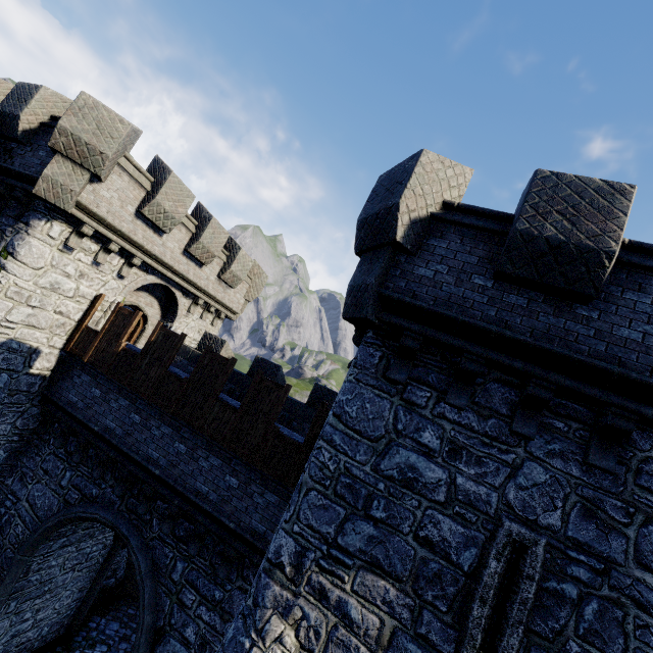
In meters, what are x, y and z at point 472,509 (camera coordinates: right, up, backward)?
(2.17, -2.72, -4.85)

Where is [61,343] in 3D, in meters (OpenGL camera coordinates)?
(-8.96, -0.57, -11.05)

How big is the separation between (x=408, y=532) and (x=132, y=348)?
10027mm

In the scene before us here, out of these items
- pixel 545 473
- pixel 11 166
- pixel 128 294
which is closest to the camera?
pixel 545 473

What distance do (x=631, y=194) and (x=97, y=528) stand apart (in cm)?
1756

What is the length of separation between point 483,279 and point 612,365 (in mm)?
2100

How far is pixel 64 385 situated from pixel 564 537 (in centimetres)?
1367

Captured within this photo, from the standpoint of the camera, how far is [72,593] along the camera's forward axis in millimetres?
12242

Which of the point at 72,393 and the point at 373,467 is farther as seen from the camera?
the point at 72,393

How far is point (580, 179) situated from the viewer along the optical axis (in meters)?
4.96

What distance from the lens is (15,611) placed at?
10.4m

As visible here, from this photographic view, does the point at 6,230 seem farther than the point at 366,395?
Yes

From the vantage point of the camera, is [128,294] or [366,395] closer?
[366,395]

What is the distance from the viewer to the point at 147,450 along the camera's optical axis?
946 cm

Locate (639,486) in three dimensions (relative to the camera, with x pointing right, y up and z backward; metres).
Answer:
(4.29, -2.19, -4.48)

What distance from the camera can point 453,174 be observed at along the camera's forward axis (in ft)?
20.1

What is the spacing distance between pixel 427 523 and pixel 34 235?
12317mm

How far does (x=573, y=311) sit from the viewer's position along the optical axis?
16.1 feet

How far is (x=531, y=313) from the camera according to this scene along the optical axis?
16.5 ft

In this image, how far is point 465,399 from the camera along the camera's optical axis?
5.18 m

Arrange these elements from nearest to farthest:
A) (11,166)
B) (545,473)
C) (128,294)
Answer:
(545,473) → (11,166) → (128,294)

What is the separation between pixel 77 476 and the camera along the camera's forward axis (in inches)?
405

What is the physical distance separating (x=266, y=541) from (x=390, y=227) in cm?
777
